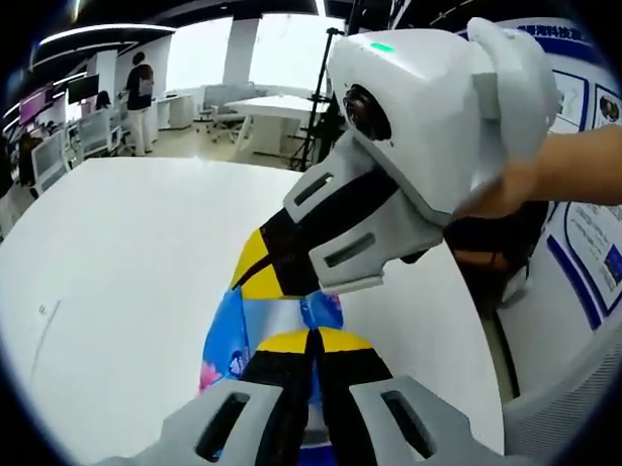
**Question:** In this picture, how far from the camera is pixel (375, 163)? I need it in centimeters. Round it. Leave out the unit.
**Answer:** 10

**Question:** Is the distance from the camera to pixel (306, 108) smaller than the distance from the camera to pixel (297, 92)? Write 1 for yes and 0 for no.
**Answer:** 1

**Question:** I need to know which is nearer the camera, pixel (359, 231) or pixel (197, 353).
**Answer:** pixel (359, 231)

